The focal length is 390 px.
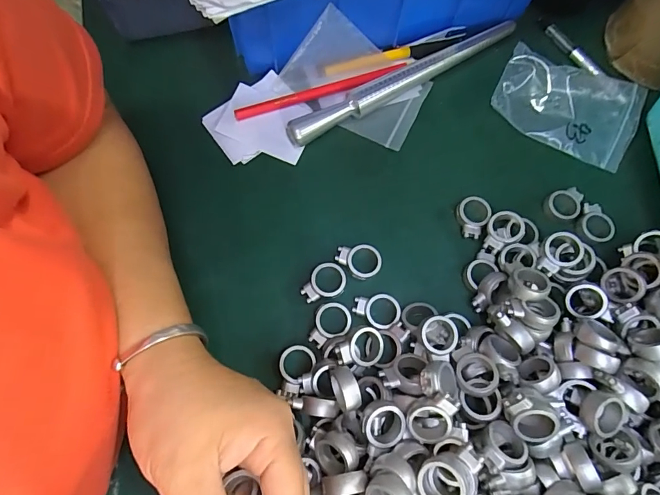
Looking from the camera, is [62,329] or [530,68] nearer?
[62,329]

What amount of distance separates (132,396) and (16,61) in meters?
0.156

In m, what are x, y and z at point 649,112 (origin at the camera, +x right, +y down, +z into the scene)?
(0.271, -0.115, 0.335)

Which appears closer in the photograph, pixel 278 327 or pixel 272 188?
pixel 278 327

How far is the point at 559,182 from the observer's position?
0.330 meters

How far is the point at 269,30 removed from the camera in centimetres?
33.8

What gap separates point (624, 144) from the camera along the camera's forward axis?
0.336 metres

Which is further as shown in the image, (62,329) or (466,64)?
(466,64)

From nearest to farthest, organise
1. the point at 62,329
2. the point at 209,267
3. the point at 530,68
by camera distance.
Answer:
the point at 62,329 < the point at 209,267 < the point at 530,68

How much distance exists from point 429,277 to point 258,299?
131mm

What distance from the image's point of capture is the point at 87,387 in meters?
0.183

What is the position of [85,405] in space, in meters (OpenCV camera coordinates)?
(-0.114, 0.074, 0.184)

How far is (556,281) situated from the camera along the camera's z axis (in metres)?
0.296

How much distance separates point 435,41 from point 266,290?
26.1 centimetres

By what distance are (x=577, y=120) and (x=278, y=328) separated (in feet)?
0.984

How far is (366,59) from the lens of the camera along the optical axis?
0.352 metres

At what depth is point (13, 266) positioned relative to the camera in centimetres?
13.9

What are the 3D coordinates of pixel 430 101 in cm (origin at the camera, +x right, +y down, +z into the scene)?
(9.0, -13.0, 35.3)

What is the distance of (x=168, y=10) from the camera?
0.340m

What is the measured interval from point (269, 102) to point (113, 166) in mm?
141

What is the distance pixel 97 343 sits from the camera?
0.185m

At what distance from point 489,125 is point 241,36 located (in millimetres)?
232

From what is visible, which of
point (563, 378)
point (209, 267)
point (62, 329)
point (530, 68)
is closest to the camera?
point (62, 329)
